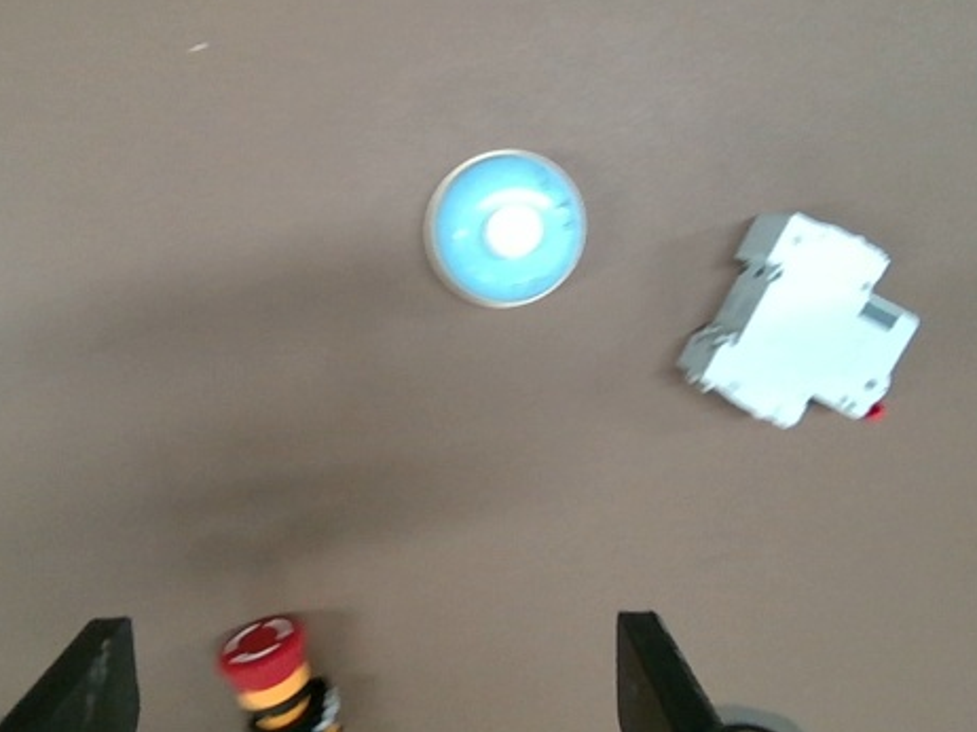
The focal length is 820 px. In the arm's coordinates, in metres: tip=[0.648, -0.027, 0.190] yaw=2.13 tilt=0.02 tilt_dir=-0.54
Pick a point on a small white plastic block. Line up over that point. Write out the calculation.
Small white plastic block: at (802, 333)
Going straight down, the gripper lands at: (409, 411)
Offset right in the image ≈ 0.155 m
Offset up in the image ≈ 0.038 m
Image right, in the arm's axes = (cos(yaw), sin(yaw)) = (cos(2.13), sin(2.13)) = (-0.531, 0.848)
Image up, in the arm's axes = (-sin(yaw), cos(yaw)) = (-0.848, -0.531)
Move = offset right * image right + offset up * image up = 0.155 * (-0.531, 0.848) + 0.038 * (-0.848, -0.531) = (-0.115, 0.111) m
New position = tip + move = (0.648, -0.027) + (-0.115, 0.111) = (0.533, 0.084) m
Length of the move = sqrt((-0.115)^2 + 0.111^2) = 0.160 m
Lined up before the move (within 0.02 m)? 0.160 >= 0.02, so no
